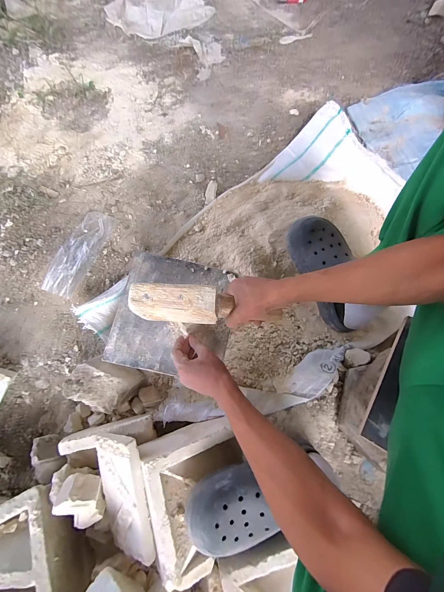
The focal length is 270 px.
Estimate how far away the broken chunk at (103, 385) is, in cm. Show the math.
Endpoints: (71, 373), (135, 395)
True size ≈ 14.1 cm
Size in the image = sqrt((135 - 71)^2 + (395 - 373)^2) = 68 px
Depth = focal length * true size / size in the image = 270 * 14.1 / 68 = 56.0 cm
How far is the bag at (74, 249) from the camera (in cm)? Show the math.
Endpoints: (102, 213), (53, 294)
True size ≈ 24.6 cm
Size in the image = sqrt((102 - 53)^2 + (294 - 213)^2) = 95 px
Depth = focal length * true size / size in the image = 270 * 24.6 / 95 = 69.9 cm
